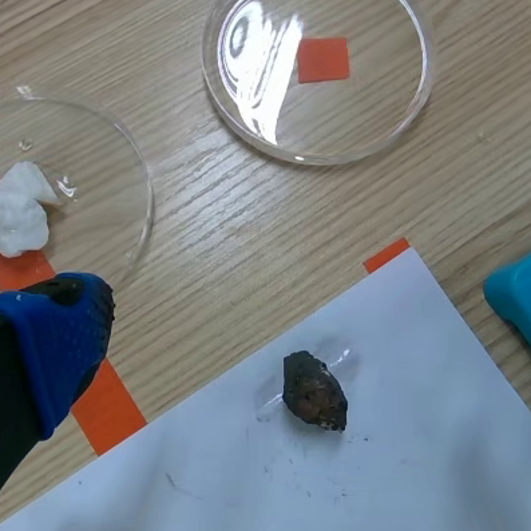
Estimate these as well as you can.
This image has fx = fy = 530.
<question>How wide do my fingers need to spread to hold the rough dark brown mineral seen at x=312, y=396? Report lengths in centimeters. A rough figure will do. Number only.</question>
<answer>2</answer>
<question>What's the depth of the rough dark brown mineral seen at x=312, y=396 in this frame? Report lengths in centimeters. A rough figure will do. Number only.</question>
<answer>17</answer>
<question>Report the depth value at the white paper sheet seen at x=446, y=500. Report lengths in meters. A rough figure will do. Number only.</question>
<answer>0.18</answer>
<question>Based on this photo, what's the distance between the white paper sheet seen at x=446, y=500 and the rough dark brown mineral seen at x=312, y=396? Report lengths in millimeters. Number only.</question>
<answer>60</answer>
